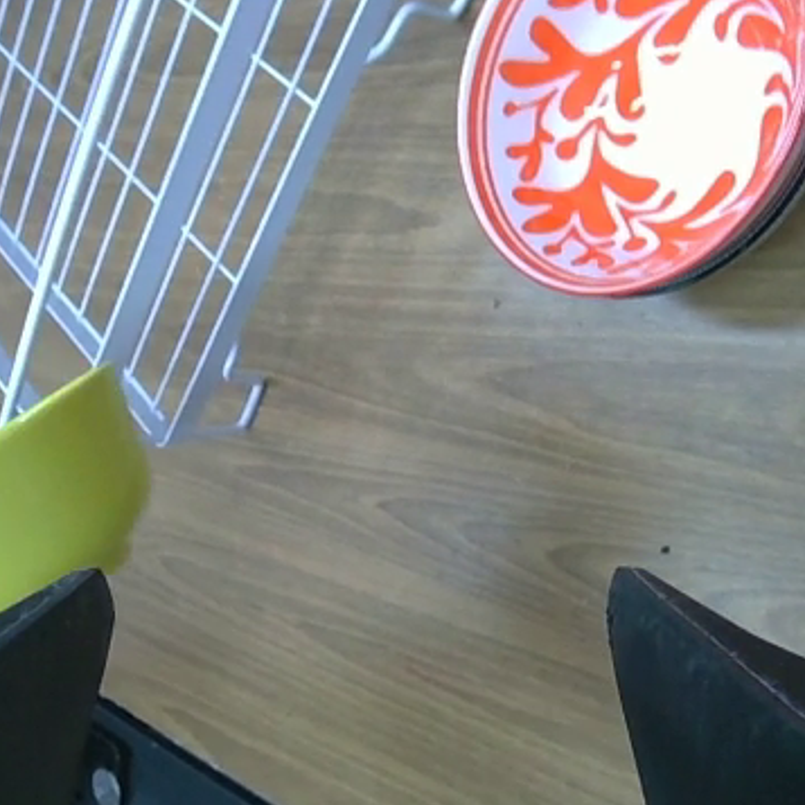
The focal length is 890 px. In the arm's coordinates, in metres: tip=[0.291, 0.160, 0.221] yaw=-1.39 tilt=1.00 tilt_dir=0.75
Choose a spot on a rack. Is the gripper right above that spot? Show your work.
Rack: at (197, 118)
Going straight down, the gripper lands at: (753, 484)
Gap right in the picture ≈ -0.155 m
Gap up in the picture ≈ 0.130 m
Picture right, in the arm's axes = (cos(yaw), sin(yaw)) = (cos(-1.39), sin(-1.39)) = (0.180, -0.984)
Picture up, in the arm's axes = (-sin(yaw), cos(yaw)) = (0.984, 0.180)
Move = gap right · picture right + gap up · picture up = -0.155 · (0.180, -0.984) + 0.130 · (0.984, 0.180) = (0.100, 0.176) m
New position = tip + move = (0.291, 0.160) + (0.100, 0.176) = (0.391, 0.336) m
Distance to move = √(0.100² + 0.176²) = 0.202 m
Lined up (within 0.02 m)? 0.202 ≥ 0.02, so no
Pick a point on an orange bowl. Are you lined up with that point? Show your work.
Orange bowl: at (643, 82)
Going straight down, the gripper lands at: (753, 484)
Gap right in the picture ≈ -0.026 m
Gap up in the picture ≈ 0.133 m
Picture right, in the arm's axes = (cos(yaw), sin(yaw)) = (cos(-1.39), sin(-1.39)) = (0.180, -0.984)
Picture up, in the arm's axes = (-sin(yaw), cos(yaw)) = (0.984, 0.180)
Move = gap right · picture right + gap up · picture up = -0.026 · (0.180, -0.984) + 0.133 · (0.984, 0.180) = (0.126, 0.050) m
New position = tip + move = (0.291, 0.160) + (0.126, 0.050) = (0.417, 0.210) m
Distance to move = √(0.126² + 0.050²) = 0.136 m
Lined up (within 0.02 m)? 0.136 ≥ 0.02, so no
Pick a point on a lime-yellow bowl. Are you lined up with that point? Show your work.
Lime-yellow bowl: at (37, 501)
Going straight down, the gripper lands at: (753, 484)
Gap right in the picture ≈ -0.116 m
Gap up in the picture ≈ 0.006 m
Picture right, in the arm's axes = (cos(yaw), sin(yaw)) = (cos(-1.39), sin(-1.39)) = (0.180, -0.984)
Picture up, in the arm's axes = (-sin(yaw), cos(yaw)) = (0.984, 0.180)
Move = gap right · picture right + gap up · picture up = -0.116 · (0.180, -0.984) + 0.006 · (0.984, 0.180) = (-0.015, 0.115) m
New position = tip + move = (0.291, 0.160) + (-0.015, 0.115) = (0.276, 0.275) m
Distance to move = √((-0.015)² + 0.115²) = 0.116 m
Lined up (within 0.02 m)? 0.116 ≥ 0.02, so no
